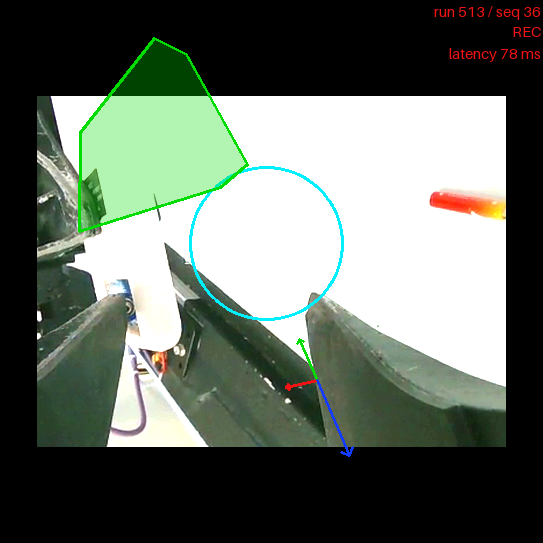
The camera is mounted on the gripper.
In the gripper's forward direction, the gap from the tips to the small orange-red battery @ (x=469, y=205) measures 10.3 centimetres.
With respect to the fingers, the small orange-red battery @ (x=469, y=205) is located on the right.
